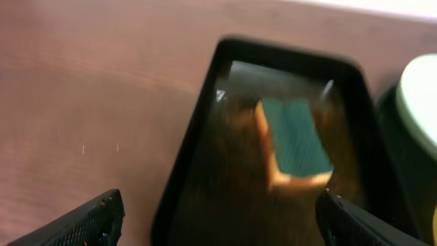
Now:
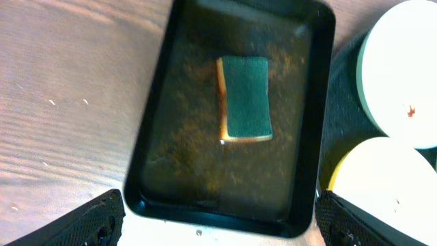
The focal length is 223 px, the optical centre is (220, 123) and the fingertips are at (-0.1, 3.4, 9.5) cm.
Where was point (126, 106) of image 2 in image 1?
[160, 152]
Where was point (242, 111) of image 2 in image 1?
[290, 145]
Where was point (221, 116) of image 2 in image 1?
[266, 159]
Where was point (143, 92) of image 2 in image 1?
[178, 139]
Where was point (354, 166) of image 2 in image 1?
out of view
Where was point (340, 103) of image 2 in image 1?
[401, 154]
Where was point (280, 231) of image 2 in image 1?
out of view
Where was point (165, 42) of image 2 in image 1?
[203, 92]
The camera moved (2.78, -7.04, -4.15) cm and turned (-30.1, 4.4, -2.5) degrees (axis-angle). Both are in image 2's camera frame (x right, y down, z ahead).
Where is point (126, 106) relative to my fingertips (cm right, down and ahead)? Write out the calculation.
Same point in image 1: (160, 152)
Lens distortion: small
Corrected for the turn = (160, 152) rotated by (30.1, -4.4, 2.5) degrees = (137, 25)
Parallax in y = 25 - 106 = -81 px
Pixels from centre = 25 - 123 = -98 px
Depth = (focal length * move down - pixels from centre * move ahead) / parallax = (223 * (-7.04) - (-98) * (-4.15)) / (-81) = (-1569.92 - 406.7) / (-81) = -1976.62 / (-81) = 24.4 cm
Right of the camera = (x - centre x) * depth / focal length = (126 - 220) * 24.4 / 223 = -10.3 cm
Down from the camera = (y - centre y) * depth / focal length = (106 - 123) * 24.4 / 223 = -1.9 cm
Offset = (right, down, depth) - fingertips = (-10.3, -1.9, 24.4) - (-0.1, 3.4, 9.5) = (-10.2, -5.3, 14.9) cm
Between the fingers? no
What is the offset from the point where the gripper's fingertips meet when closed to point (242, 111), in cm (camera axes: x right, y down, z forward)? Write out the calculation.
Same point in image 1: (290, 145)
Lens distortion: small
Corrected for the turn = (290, 145) rotated by (30.1, -4.4, 2.5) degrees = (278, 25)
Parallax in y = 25 - 111 = -86 px
Pixels from centre = 25 - 123 = -98 px
Depth = (focal length * move down - pixels from centre * move ahead) / parallax = (223 * (-7.04) - (-98) * (-4.15)) / (-86) = (-1569.92 - 406.7) / (-86) = -1976.62 / (-86) = 23.0 cm
Right of the camera = (x - centre x) * depth / focal length = (242 - 220) * 23.0 / 223 = 2.3 cm
Down from the camera = (y - centre y) * depth / focal length = (111 - 123) * 23.0 / 223 = -1.2 cm
Offset = (right, down, depth) - fingertips = (2.3, -1.2, 23.0) - (-0.1, 3.4, 9.5) = (2.4, -4.6, 13.5) cm
Between the fingers? no
